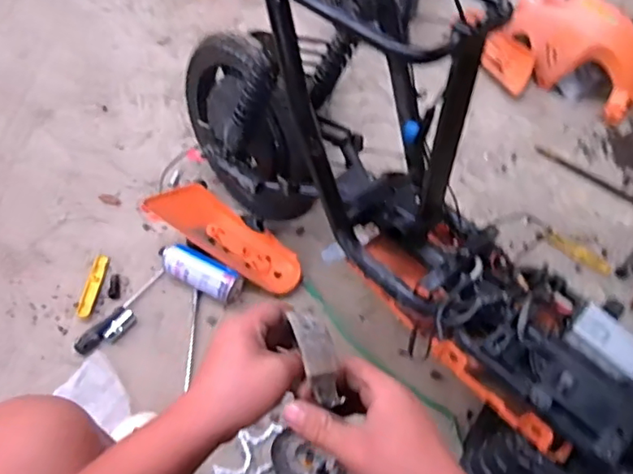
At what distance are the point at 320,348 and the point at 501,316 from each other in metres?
0.496

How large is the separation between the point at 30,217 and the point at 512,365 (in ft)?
3.507

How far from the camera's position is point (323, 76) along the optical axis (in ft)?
3.382

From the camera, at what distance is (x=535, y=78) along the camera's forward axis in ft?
5.289

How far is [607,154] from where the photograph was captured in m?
1.496

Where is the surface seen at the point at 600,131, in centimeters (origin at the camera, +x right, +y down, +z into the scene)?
(78.7, -29.2, 155.7)

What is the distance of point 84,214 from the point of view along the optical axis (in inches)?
50.08

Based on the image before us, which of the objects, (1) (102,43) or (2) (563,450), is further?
(1) (102,43)

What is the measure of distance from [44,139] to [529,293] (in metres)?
1.224

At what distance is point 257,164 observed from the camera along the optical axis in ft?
3.546

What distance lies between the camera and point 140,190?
1.331m

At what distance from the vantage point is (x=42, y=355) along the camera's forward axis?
107.0cm

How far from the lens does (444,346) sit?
0.830m

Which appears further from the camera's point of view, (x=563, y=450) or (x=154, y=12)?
(x=154, y=12)

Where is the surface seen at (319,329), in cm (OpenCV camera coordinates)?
(0.2, 7.2, 42.4)

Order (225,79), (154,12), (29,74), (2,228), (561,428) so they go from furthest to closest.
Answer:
1. (154,12)
2. (29,74)
3. (2,228)
4. (225,79)
5. (561,428)

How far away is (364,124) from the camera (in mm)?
1574

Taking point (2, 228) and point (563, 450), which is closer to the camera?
point (563, 450)

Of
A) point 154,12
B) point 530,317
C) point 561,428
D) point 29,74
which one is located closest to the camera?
point 561,428

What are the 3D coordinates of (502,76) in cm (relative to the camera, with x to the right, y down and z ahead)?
(53.7, -46.4, 161.2)

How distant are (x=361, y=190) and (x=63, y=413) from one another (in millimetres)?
641

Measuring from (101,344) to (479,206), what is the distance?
3.005ft

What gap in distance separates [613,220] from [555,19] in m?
0.601
